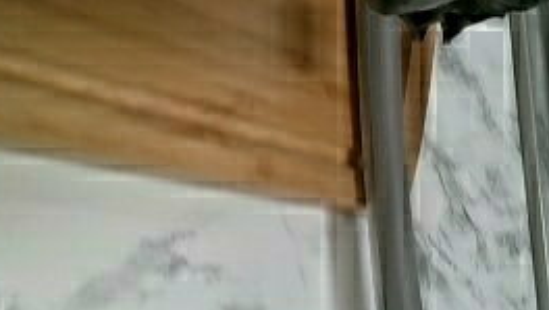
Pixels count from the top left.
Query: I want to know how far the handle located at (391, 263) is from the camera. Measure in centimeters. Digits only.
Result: 23.2
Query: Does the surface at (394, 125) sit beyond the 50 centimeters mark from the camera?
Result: no
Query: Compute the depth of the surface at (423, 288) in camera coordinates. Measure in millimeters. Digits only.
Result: 294
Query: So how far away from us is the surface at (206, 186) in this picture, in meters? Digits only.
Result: 0.227
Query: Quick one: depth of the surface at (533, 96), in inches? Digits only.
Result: 14.5
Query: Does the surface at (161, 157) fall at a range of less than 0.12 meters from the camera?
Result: no
